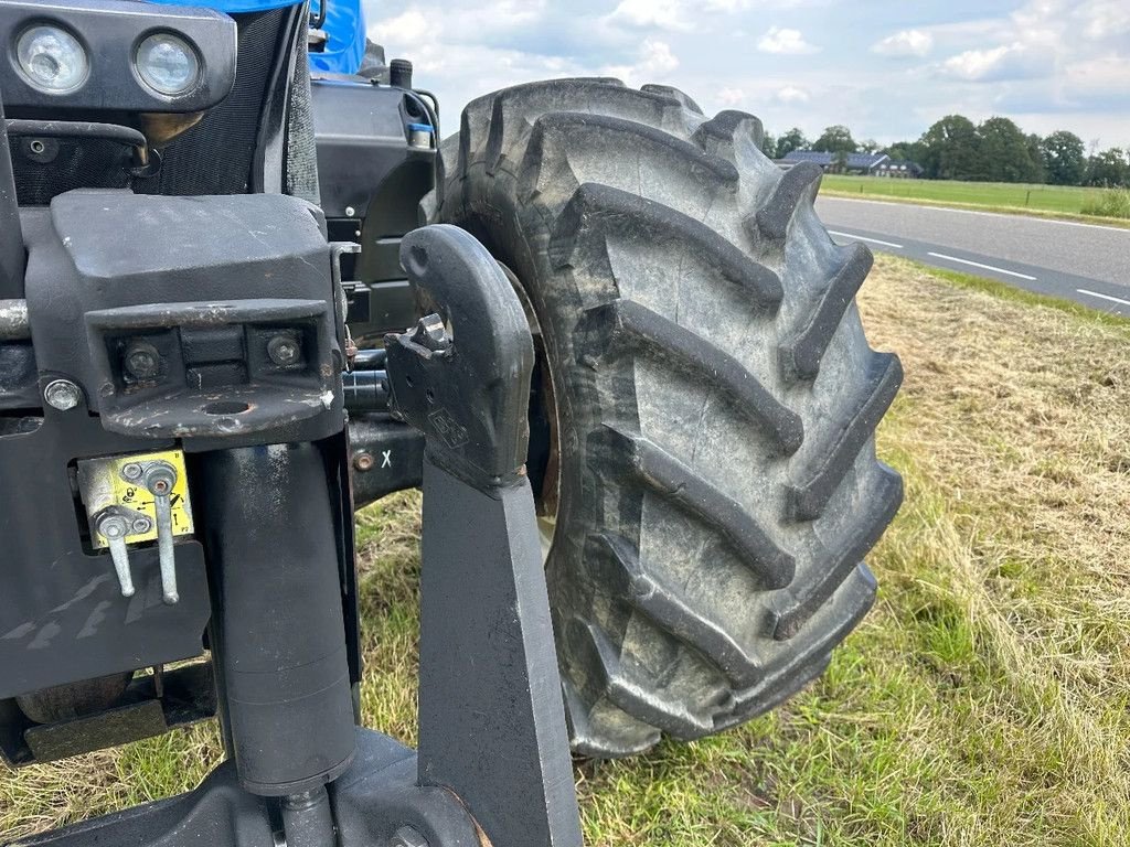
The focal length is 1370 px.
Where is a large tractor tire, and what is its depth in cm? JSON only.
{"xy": [678, 401], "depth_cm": 248.1}
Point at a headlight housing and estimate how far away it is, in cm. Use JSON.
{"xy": [52, 59], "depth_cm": 188.0}
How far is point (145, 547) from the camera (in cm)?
191.2
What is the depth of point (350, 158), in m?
3.64
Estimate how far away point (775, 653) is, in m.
2.72
